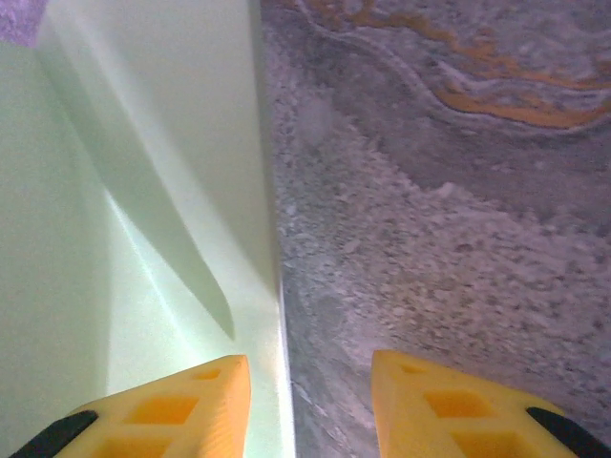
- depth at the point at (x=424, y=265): 0.087 m.
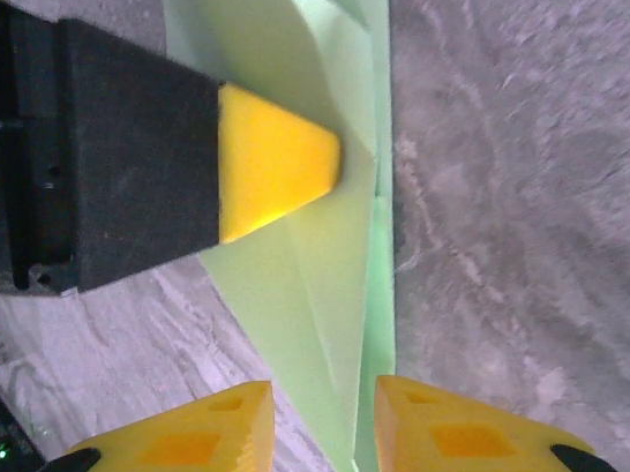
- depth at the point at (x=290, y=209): 0.113 m.
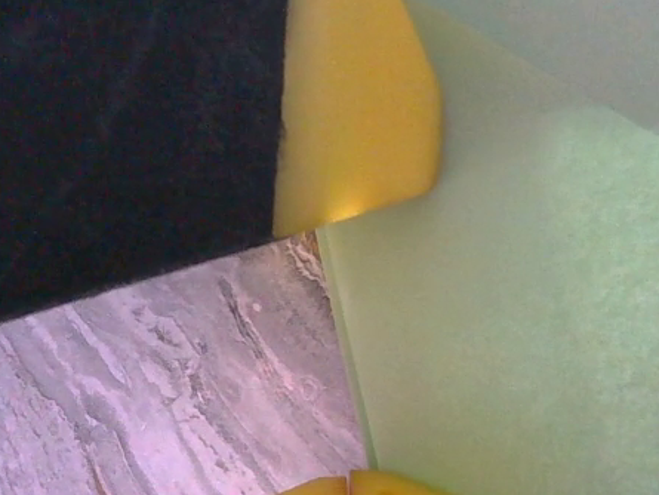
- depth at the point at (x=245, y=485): 0.107 m.
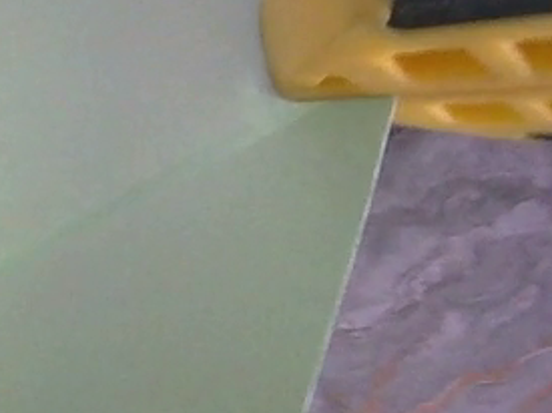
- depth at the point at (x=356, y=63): 0.091 m.
